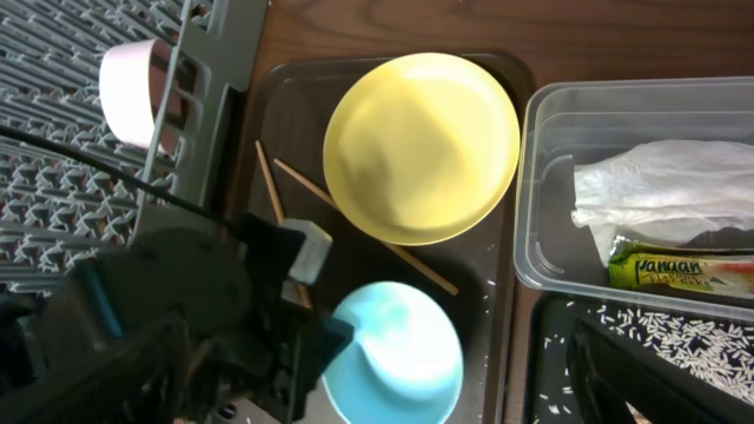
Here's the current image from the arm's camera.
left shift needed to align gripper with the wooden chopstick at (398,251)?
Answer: No
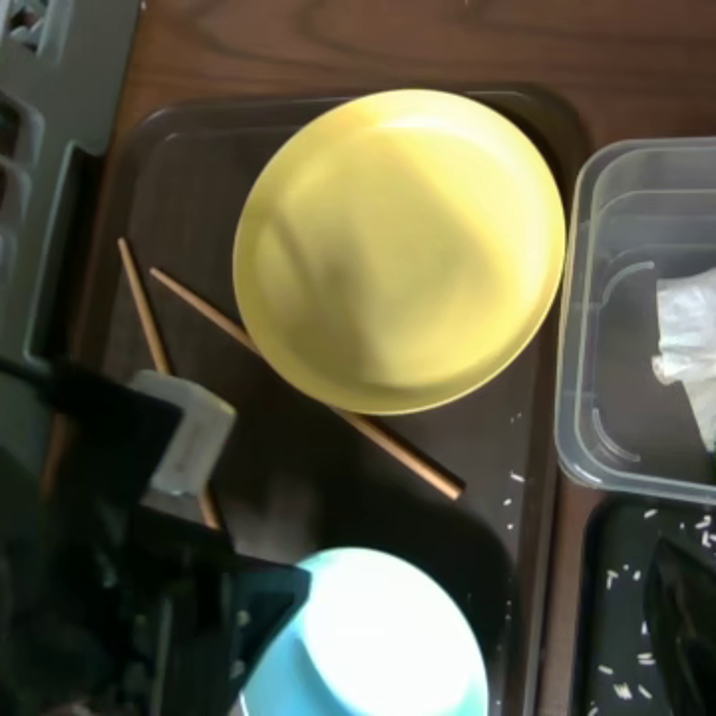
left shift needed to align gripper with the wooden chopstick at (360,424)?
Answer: No
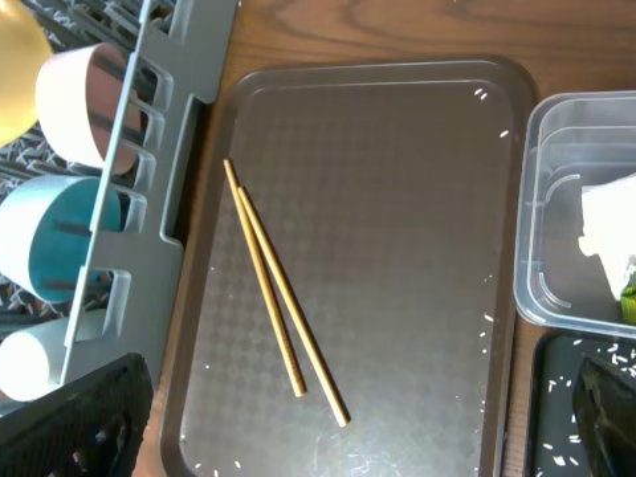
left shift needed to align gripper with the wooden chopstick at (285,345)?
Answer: Yes
